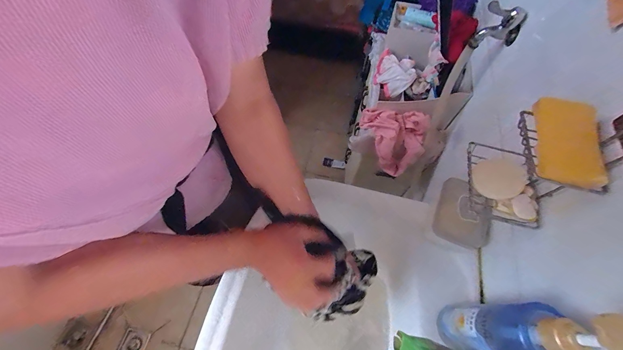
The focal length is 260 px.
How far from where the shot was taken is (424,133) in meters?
0.751

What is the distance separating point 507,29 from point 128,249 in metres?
0.746

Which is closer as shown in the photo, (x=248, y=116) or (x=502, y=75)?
(x=248, y=116)

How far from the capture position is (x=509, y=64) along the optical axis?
557mm

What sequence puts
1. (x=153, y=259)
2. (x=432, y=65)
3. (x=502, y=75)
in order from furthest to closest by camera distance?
(x=432, y=65), (x=502, y=75), (x=153, y=259)

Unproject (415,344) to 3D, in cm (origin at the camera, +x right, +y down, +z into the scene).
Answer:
(12.9, 21.0, 32.6)

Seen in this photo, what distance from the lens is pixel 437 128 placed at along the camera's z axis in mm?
791

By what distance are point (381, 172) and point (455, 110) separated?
1.078 feet

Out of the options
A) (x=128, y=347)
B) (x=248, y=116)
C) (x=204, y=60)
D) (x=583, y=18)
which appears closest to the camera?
(x=204, y=60)

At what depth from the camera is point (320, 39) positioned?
1806 millimetres

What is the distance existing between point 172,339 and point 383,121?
122.3 cm

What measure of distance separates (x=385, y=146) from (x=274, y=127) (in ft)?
1.622

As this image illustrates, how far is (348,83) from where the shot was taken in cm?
175.0

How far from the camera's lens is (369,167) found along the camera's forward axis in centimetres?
100.1

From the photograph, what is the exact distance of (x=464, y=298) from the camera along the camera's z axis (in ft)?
1.482

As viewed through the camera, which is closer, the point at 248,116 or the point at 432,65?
the point at 248,116

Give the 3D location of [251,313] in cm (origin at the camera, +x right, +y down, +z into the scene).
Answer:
(-12.8, 29.3, 55.9)

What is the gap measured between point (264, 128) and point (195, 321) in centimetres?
115.2

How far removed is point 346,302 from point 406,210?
0.715ft

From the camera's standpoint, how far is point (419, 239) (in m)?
0.510

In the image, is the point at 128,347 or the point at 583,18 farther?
the point at 128,347

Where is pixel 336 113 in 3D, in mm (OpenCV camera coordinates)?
(166, -408, 1742)

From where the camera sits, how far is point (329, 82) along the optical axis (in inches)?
70.34
